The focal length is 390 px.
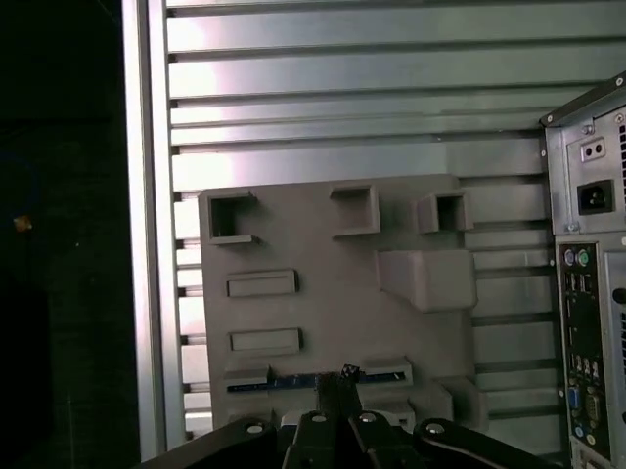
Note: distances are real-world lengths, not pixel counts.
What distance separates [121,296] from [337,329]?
38.42 inches

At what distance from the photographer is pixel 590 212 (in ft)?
0.966

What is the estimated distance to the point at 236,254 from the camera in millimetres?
317

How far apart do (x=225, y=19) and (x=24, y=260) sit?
3.667ft

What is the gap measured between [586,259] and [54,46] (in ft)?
4.695

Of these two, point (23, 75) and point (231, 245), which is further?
point (23, 75)

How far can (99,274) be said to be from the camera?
43.65 inches

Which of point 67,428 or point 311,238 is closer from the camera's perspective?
point 311,238

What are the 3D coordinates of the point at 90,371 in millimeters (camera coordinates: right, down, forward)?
(-632, 378, 1097)

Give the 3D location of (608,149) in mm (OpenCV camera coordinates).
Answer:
(215, -65, 277)

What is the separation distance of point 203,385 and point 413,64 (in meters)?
0.324

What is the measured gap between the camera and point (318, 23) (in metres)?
0.330

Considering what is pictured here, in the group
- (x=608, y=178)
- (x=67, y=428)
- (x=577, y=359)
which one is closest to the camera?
(x=608, y=178)

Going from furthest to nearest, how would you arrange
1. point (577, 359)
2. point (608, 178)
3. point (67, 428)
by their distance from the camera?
point (67, 428), point (577, 359), point (608, 178)

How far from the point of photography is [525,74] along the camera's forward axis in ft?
1.092

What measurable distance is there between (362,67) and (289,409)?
11.49 inches

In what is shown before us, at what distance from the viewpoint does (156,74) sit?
12.83 inches

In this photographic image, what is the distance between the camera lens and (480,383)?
1.066ft

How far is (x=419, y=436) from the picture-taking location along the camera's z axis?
0.103 meters

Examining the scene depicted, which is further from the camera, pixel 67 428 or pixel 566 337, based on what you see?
pixel 67 428

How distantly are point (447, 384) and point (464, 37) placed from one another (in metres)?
0.294

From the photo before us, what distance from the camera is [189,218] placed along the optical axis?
0.323 metres

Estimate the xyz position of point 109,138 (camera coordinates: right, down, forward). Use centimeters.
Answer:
(-59.3, -29.8, 112.6)
